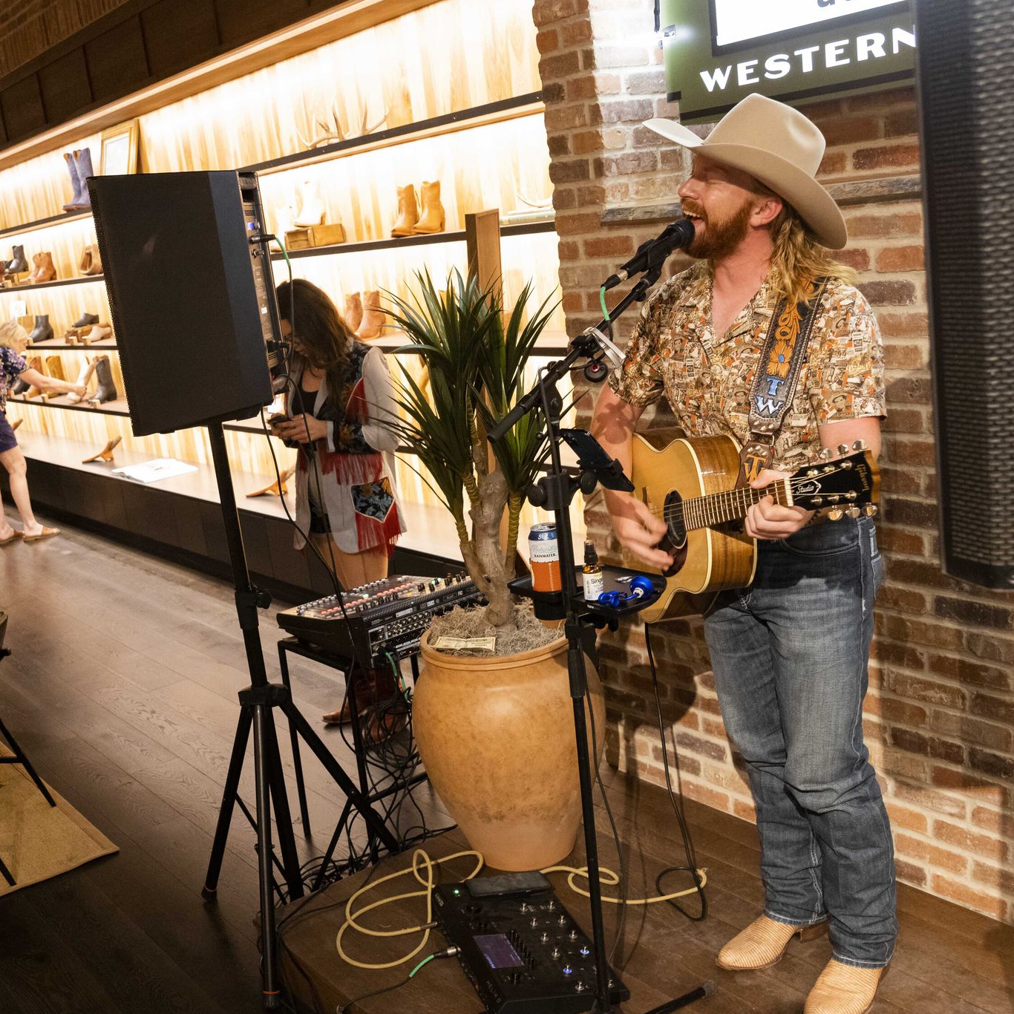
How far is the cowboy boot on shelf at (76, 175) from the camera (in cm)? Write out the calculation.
Opposite edges: (77, 149), (80, 208)
Real span parallel to the image plane ≈ 36.5 cm
Span in pixels = √((80 - 77)² + (208 - 149)²) = 59 px
Focal length ≈ 1190 px
Depth = focal length × real span / span in pixels = 1190 × 36.5 / 59 = 736.2 cm
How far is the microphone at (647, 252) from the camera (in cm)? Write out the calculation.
Opposite edges: (604, 293), (686, 216)
Real span parallel to the image plane ≈ 17.8 cm
Span in pixels = √((686 - 604)² + (293 - 216)²) = 112 px
Depth = focal length × real span / span in pixels = 1190 × 17.8 / 112 = 189.1 cm
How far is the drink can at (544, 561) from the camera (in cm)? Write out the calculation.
Opposite edges: (540, 522), (546, 593)
Real span parallel to the image plane ≈ 14.2 cm
Span in pixels = √((546 - 540)² + (593 - 522)²) = 71 px
Depth = focal length × real span / span in pixels = 1190 × 14.2 / 71 = 238.0 cm
